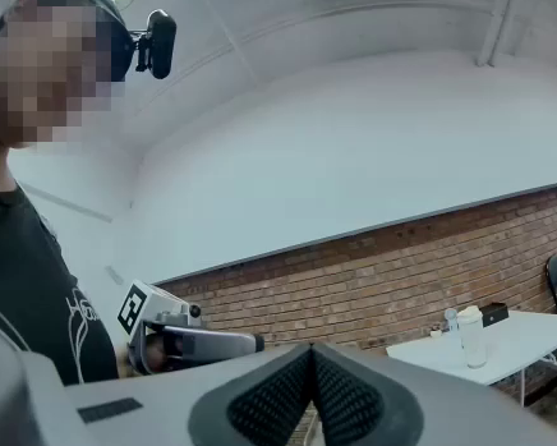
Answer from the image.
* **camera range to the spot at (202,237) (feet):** 4.6
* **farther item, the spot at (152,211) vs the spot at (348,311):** spot at (152,211)
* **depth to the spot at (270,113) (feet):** 5.1
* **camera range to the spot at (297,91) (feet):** 5.0
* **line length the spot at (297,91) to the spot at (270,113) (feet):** 1.0
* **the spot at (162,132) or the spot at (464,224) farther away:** spot at (162,132)
